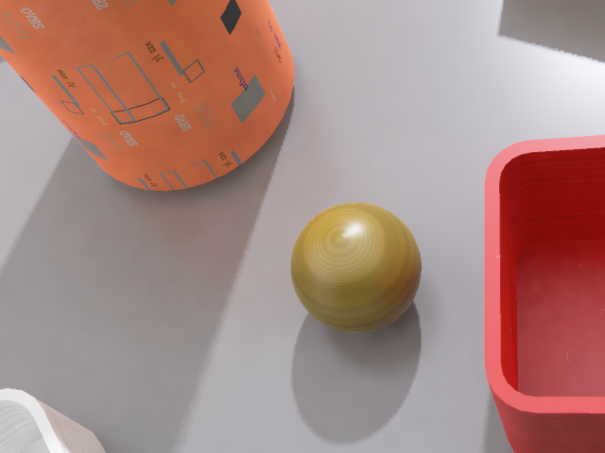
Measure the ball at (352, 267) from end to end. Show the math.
True span ≈ 3.9 cm
Opposite edges: (290, 267), (421, 267)
Apparent span = 421 − 290 = 131 px
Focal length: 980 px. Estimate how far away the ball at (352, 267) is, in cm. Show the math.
Depth = focal length × true span / apparent span = 980 × 3.9 / 131 = 29.2 cm
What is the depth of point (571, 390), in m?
0.28
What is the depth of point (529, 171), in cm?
26.6
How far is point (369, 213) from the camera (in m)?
0.29
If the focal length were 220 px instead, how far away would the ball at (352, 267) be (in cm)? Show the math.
Depth = focal length × true span / apparent span = 220 × 3.9 / 131 = 6.5 cm
